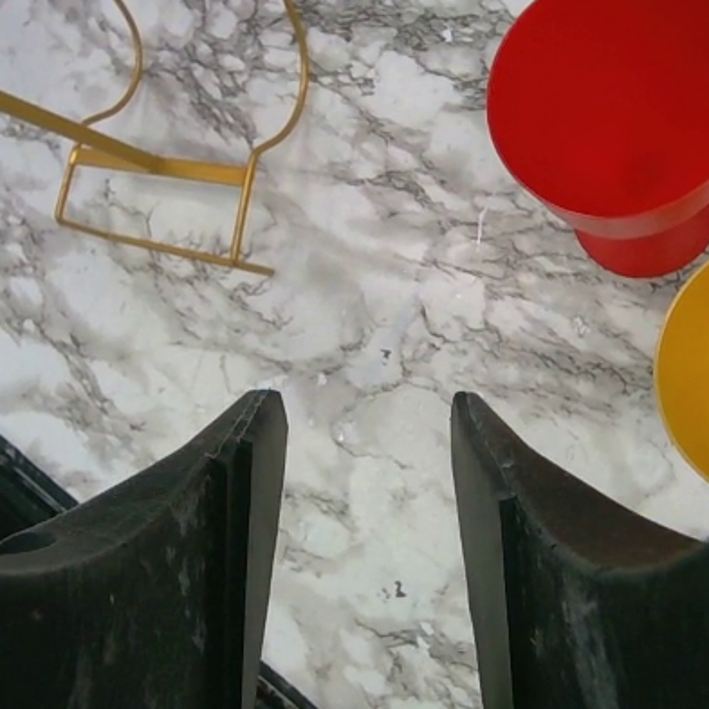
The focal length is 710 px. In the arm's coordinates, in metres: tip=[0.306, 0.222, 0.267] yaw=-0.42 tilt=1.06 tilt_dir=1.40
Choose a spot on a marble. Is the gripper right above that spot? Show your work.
Marble: pixel (428, 284)
Going straight down, the gripper lands at: (577, 412)
Gap right in the image ≈ -0.082 m
Gap up in the image ≈ 0.076 m
Image right, in the arm's axes = (cos(yaw), sin(yaw)) = (cos(-0.42), sin(-0.42)) = (0.913, -0.408)
Image up, in the arm's axes = (-sin(yaw), cos(yaw)) = (0.408, 0.913)
Move = gap right × image right + gap up × image up = -0.082 × (0.913, -0.408) + 0.076 × (0.408, 0.913) = (-0.044, 0.103) m
Target = tip + move = (0.306, 0.222) + (-0.044, 0.103) = (0.262, 0.325) m
Length of the move = √((-0.044)² + 0.103²) = 0.112 m
Lined up (within 0.02 m)? 0.112 ≥ 0.02, so no
